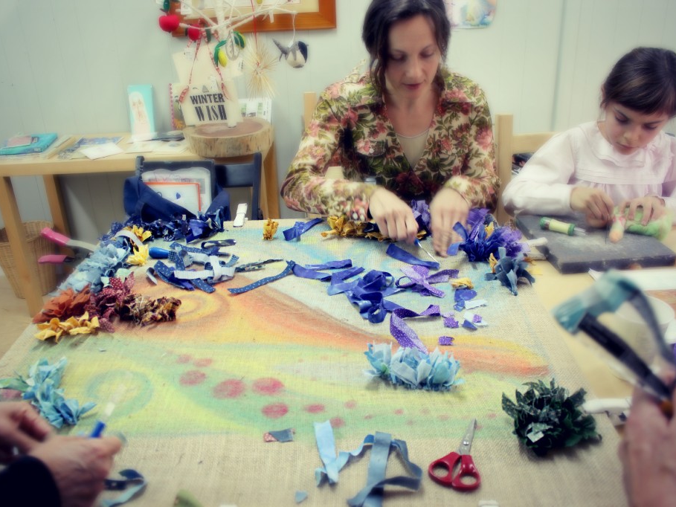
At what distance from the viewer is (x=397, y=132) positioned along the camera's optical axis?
1.55 m

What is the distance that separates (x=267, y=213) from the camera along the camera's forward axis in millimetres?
2421

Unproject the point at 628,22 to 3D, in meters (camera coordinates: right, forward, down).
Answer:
(1.24, 2.32, -0.99)

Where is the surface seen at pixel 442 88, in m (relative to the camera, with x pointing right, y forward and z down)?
(0.29, 1.52, -0.47)

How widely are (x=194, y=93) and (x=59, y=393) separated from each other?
1566 millimetres

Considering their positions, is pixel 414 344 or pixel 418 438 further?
pixel 414 344

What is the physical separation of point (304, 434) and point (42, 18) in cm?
244

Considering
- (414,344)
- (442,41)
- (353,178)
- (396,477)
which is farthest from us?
(353,178)

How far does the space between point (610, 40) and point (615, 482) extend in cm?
225

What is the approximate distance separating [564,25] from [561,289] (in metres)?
1.73

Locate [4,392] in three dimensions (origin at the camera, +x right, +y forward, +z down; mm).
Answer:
(-501, 798, 209)

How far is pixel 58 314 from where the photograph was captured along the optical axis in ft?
3.22

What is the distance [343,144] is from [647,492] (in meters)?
1.24

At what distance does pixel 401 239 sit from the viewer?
4.05 feet

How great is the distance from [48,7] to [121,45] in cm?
34

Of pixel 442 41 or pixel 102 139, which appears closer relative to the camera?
pixel 442 41

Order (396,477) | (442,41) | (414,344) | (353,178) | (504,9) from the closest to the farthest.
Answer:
(396,477) → (414,344) → (442,41) → (353,178) → (504,9)

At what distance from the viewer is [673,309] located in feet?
3.13

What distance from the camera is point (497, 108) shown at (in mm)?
2509

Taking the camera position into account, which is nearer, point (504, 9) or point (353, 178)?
point (353, 178)

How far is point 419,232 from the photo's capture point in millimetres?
1316

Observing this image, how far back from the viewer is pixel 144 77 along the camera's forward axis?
2.46m

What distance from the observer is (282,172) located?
2630 millimetres
